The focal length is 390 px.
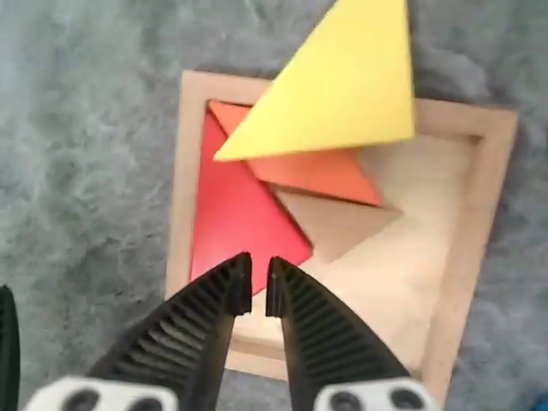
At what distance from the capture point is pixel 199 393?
0.080 meters

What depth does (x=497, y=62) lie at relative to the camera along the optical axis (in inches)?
5.48

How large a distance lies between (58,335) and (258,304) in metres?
0.103

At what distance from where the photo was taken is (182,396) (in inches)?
2.94

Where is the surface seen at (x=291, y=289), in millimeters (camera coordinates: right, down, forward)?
(6, 25, 110)

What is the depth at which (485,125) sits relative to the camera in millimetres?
136

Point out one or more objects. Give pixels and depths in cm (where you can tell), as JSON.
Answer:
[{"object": "wooden tray", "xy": [479, 215], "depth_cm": 14.4}, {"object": "red triangle", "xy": [235, 223], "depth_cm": 16.0}, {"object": "yellow triangle", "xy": [342, 86]}]

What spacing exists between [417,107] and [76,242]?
0.512ft

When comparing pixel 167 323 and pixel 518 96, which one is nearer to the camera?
pixel 167 323

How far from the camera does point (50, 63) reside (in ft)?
0.535

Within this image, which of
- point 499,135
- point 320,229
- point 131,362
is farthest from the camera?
point 320,229

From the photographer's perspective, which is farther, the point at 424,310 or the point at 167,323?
the point at 424,310

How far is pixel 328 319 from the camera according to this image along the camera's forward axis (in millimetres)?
97

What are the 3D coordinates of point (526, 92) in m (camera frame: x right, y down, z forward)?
(0.092, -0.039, 0.140)

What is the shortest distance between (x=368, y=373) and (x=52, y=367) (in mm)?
182

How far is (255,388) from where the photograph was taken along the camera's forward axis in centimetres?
18.4

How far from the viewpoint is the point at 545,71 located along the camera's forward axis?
0.138m

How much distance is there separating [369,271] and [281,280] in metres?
0.063
